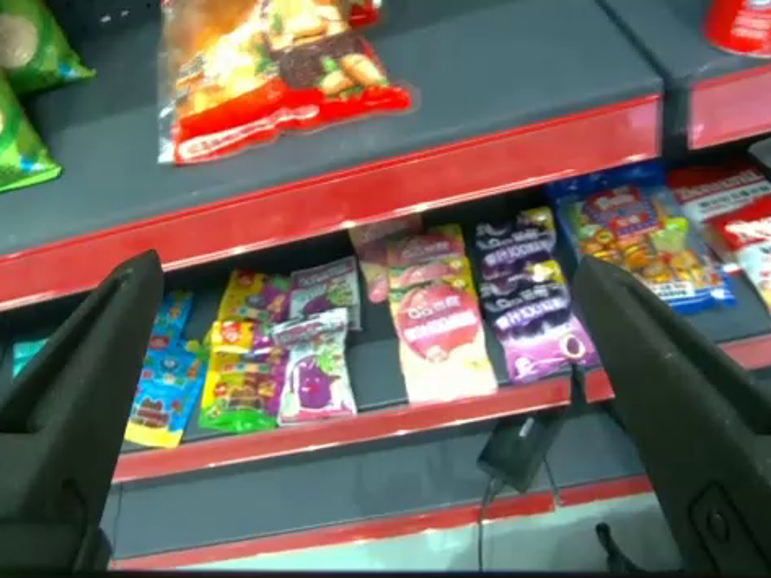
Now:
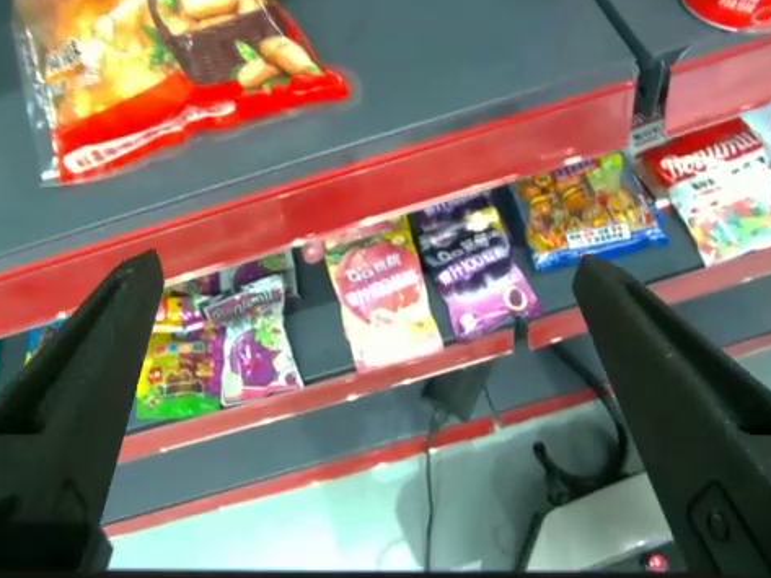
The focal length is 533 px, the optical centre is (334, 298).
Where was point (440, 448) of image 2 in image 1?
[495, 520]
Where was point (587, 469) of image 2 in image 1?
[660, 565]
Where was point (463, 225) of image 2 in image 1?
[524, 276]
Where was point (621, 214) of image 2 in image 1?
[685, 272]
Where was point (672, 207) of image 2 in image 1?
[741, 272]
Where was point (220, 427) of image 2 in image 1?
[274, 447]
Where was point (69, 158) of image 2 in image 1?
[182, 147]
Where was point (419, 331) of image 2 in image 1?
[474, 370]
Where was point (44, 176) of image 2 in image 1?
[161, 160]
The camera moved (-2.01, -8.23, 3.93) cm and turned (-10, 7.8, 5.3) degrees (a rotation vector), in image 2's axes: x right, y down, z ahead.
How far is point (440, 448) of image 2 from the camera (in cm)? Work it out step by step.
Match in image 1: (495, 520)
Lens distortion: small
Without the rotation = (495, 520) rotated by (10, -7.8, -5.3) degrees = (426, 401)
Parallax in y = 401 - 448 = -47 px
Pixels from centre = 401 - 298 = 103 px
Depth = (focal length × move down - pixels from centre × move ahead) / parallax = (533 × (-8.23) - 103 × 3.93) / (-47) = (-4386.59 - 404.79) / (-47) = -4791.38 / (-47) = 101.9 cm
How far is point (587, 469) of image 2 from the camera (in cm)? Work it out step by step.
Match in image 1: (660, 565)
Lens distortion: small
Without the rotation = (660, 565) rotated by (10, -7.8, -5.3) degrees = (567, 420)
Parallax in y = 420 - 469 = -49 px
Pixels from centre = 420 - 298 = 122 px
Depth = (focal length × move down - pixels from centre × move ahead) / parallax = (533 × (-8.23) - 122 × 3.93) / (-49) = (-4386.59 - 479.46) / (-49) = -4866.05 / (-49) = 99.3 cm
